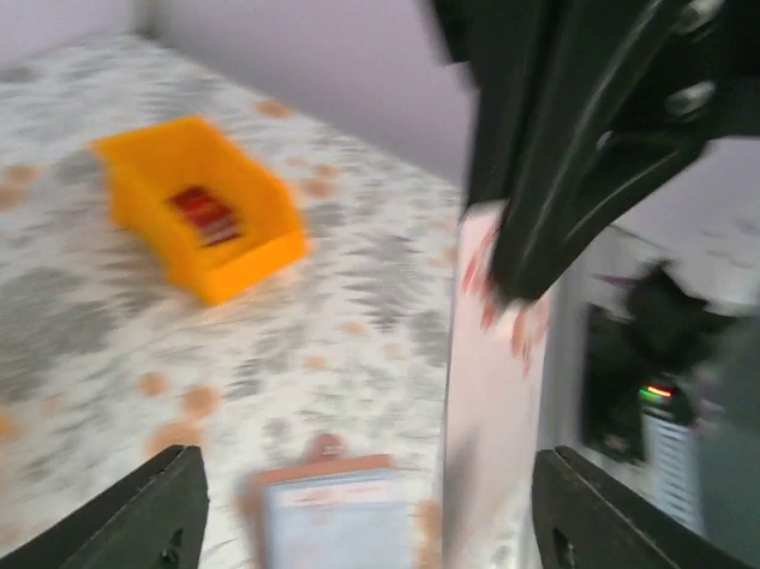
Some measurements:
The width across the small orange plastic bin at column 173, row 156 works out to 0.126 m.
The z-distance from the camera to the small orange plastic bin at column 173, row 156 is 0.526 m.
